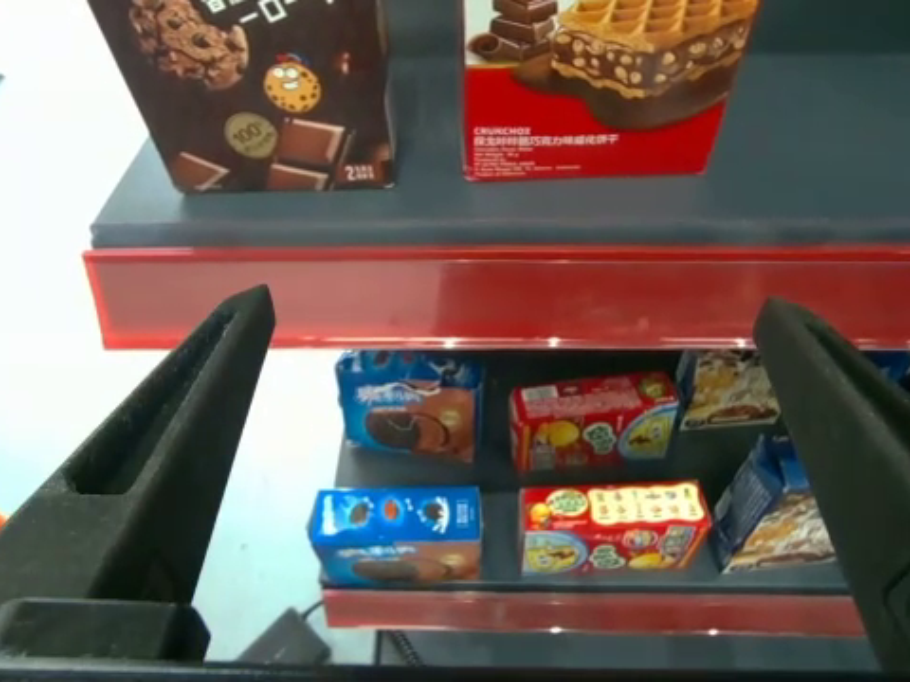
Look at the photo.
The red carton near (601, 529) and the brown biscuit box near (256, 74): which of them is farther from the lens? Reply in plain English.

When the red carton near (601, 529) and the brown biscuit box near (256, 74) are compared by camera distance, the farther is the red carton.

